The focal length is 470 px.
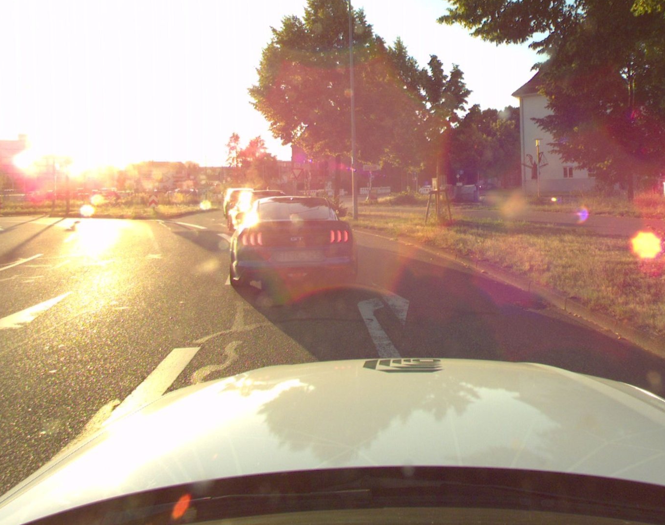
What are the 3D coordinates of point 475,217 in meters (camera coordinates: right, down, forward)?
(6.28, -1.88, 19.99)

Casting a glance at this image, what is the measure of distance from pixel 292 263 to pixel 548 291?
352 centimetres

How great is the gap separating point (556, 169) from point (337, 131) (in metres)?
39.7

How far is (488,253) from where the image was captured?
9.75 m

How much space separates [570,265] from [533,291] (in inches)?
61.9

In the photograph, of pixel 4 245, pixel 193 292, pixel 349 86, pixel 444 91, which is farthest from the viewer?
pixel 349 86

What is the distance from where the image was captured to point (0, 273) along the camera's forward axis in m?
9.98

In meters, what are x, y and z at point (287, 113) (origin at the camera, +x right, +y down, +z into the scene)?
(-2.09, -6.97, 22.06)

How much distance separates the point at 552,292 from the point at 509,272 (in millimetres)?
1474

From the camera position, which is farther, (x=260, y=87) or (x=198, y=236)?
(x=260, y=87)

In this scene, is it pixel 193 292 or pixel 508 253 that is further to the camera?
pixel 508 253

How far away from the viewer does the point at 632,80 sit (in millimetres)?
17526

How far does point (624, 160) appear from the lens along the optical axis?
16778mm

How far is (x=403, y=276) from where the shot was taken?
8.18 metres

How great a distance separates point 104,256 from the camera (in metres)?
12.1

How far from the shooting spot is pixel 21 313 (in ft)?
22.4

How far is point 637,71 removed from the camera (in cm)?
1575

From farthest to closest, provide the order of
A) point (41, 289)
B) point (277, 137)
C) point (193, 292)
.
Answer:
point (277, 137) > point (41, 289) > point (193, 292)

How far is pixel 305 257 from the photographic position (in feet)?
22.2

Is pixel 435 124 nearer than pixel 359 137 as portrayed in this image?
Yes

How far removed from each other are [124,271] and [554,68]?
9.12m

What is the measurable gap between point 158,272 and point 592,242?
975 centimetres

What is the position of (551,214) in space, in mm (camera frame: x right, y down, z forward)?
(9356, -1938, 19051)
